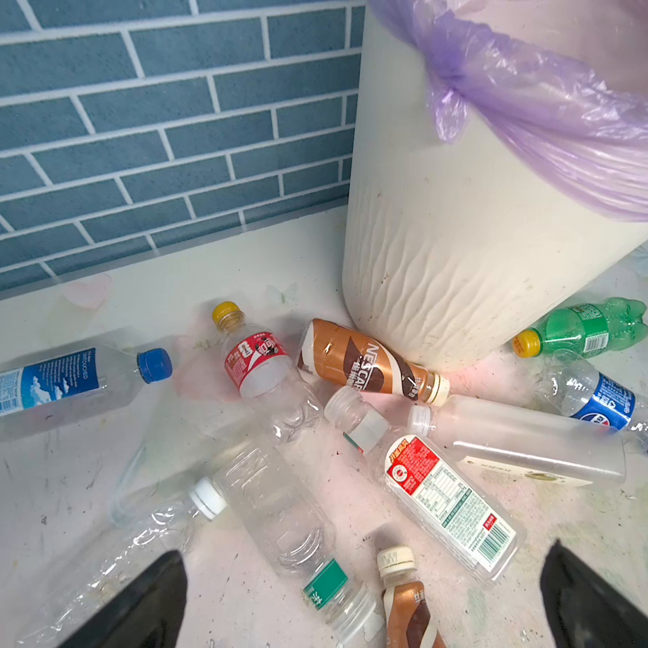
<question>What's the distance from the claw tips to the green bottle @ (589, 329)?
A) 27 centimeters B) 42 centimeters</question>
<answer>B) 42 centimeters</answer>
<question>Does the end effector need a leftward or rightward shift to align with the white cap @ (208, 500)?
A) right B) left</question>
<answer>B) left</answer>
<question>From the fingertips, how far forward (along the gripper axis) is the white cap @ (208, 500)?
A) 31 centimeters B) 17 centimeters</question>
<answer>B) 17 centimeters</answer>
